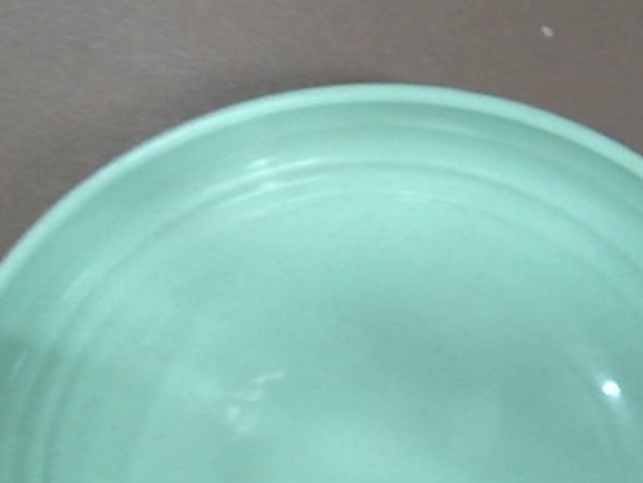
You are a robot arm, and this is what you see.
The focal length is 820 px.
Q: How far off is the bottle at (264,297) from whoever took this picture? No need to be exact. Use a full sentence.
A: There isn't a bottle in this view.
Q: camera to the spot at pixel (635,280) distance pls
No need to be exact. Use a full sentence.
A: The spot at pixel (635,280) has a depth from the camera of 17 cm.
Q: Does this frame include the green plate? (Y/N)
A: Y
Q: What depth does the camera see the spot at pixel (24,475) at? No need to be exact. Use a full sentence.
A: Along the camera's viewing axis, the spot at pixel (24,475) is 18 cm out.
